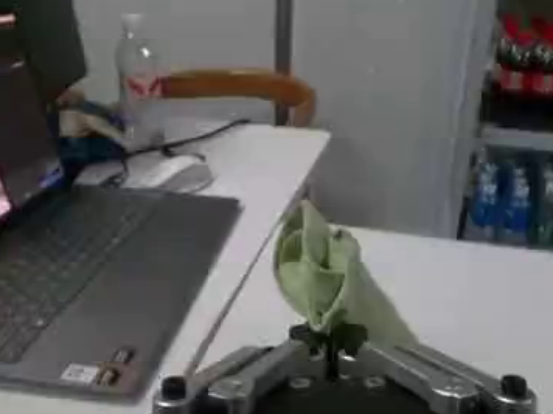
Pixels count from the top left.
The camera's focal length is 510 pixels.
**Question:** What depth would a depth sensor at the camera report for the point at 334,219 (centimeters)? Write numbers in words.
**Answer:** two hundred twelve centimetres

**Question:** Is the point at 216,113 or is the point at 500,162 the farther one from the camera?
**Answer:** the point at 216,113

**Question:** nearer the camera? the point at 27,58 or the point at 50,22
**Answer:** the point at 27,58

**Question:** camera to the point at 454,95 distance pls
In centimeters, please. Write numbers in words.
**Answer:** one hundred seventy-six centimetres

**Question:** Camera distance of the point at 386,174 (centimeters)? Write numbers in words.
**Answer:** one hundred ninety-seven centimetres

